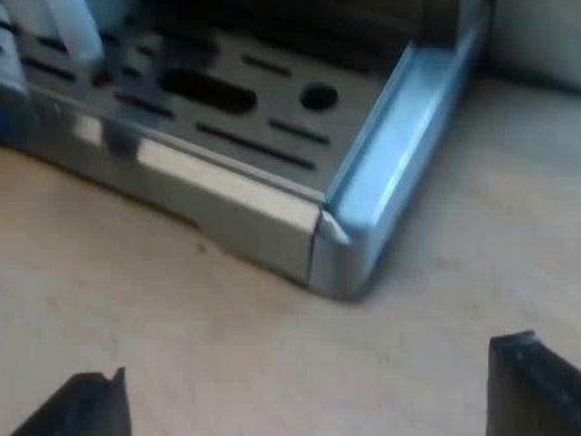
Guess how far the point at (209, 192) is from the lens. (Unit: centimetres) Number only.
39.0

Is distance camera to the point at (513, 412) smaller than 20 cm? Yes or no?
Yes.

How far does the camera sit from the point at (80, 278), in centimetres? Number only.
43.0

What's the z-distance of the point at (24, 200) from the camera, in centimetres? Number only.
46.0

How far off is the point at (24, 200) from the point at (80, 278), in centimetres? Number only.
6.4

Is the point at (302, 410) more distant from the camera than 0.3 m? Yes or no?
Yes.

